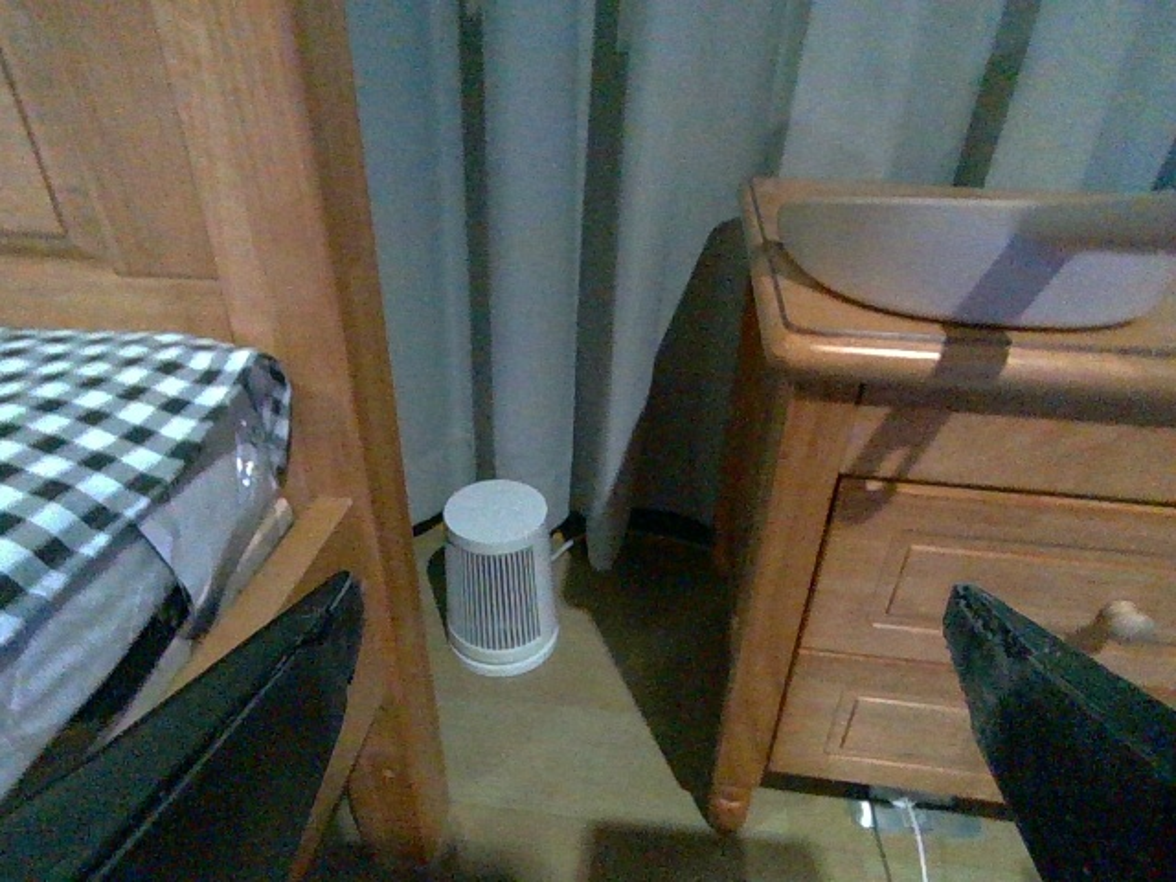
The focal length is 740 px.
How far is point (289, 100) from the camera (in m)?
0.305
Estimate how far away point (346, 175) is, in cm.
35.7
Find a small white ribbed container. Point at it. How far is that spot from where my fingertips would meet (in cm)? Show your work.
Where the fingertips would meet: pixel (651, 605), depth ~ 10.2 cm
Small white ribbed container: pixel (500, 596), depth ~ 77.5 cm
Forward = object depth - fingertip depth = 77.5 - 10.2 = 67.3 cm
Right of the fingertips ~ -10.0 cm
Down from the fingertips ~ 13.2 cm
Total distance = sqrt(forward**2 + right**2 + down**2) = sqrt(67.3**2 + (-10.0)**2 + 13.2**2) = 69.3 cm
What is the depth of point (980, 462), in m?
0.420
